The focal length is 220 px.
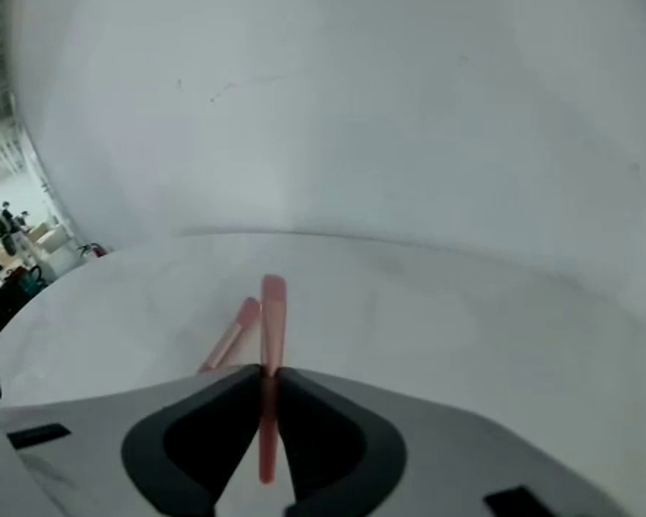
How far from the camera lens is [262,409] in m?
0.10

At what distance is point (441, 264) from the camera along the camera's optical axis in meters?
0.21

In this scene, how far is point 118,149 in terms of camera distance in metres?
0.30

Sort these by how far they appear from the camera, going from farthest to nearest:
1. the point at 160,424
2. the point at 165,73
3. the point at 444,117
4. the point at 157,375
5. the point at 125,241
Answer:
the point at 125,241, the point at 165,73, the point at 444,117, the point at 157,375, the point at 160,424

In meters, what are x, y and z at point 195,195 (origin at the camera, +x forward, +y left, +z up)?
(0.302, 0.200, 0.101)

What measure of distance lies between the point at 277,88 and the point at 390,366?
25.6 cm

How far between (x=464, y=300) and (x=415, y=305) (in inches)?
1.76

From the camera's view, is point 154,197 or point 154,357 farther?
point 154,197

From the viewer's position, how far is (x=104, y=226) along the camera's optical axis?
538 millimetres

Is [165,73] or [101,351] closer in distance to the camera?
[101,351]

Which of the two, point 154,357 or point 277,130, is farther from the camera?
point 277,130

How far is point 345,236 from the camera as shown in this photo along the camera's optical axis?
0.25 meters

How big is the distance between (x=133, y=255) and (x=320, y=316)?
0.981 feet

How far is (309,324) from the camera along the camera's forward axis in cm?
16.8

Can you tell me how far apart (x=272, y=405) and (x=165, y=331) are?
0.13 m

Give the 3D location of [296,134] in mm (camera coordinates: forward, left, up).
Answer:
(204, 23, 126)

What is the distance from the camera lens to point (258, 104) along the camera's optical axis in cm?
19.4

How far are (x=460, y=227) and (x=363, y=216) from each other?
9.7cm

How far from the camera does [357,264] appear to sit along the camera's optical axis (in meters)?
0.21

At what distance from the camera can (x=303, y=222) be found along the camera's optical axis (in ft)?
0.86

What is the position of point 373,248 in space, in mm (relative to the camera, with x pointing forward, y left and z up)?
(231, -52, 10)

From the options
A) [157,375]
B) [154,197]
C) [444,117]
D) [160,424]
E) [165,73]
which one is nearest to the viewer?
[160,424]
